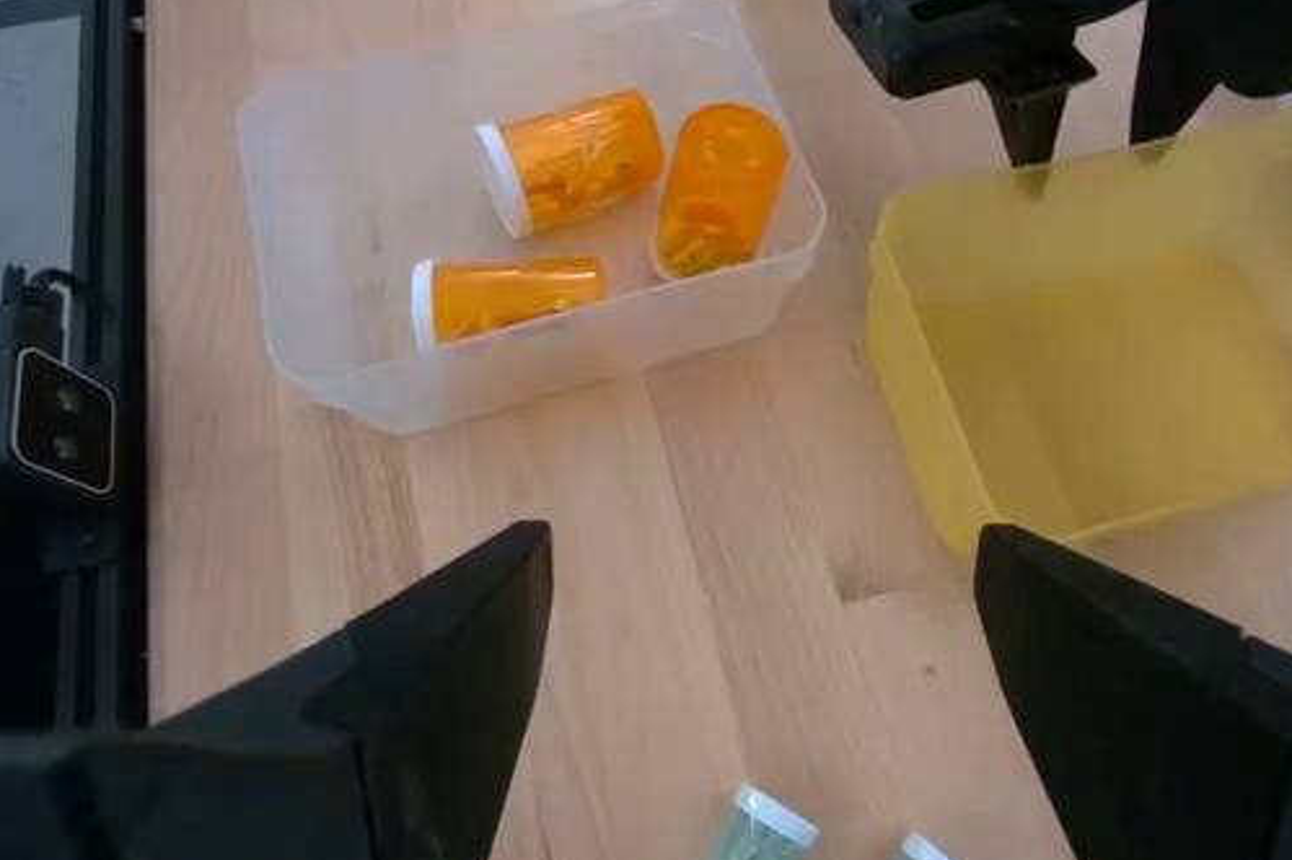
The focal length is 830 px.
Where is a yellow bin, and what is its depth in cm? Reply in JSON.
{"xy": [1114, 358], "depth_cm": 33.7}
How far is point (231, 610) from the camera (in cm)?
29.7
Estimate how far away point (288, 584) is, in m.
0.301
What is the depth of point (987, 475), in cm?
31.8
